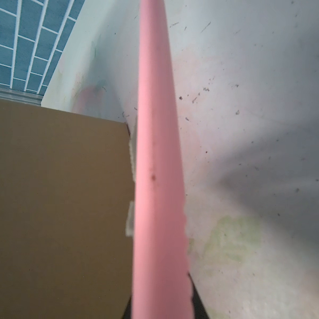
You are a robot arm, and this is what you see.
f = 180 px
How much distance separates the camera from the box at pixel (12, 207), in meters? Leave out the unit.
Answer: 0.125
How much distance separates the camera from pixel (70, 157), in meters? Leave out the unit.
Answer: 0.168
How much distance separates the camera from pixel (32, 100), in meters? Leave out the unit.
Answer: 0.730
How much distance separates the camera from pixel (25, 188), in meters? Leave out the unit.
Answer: 0.135
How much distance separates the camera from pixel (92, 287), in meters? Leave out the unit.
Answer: 0.130
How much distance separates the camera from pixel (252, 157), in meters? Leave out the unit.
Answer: 0.115
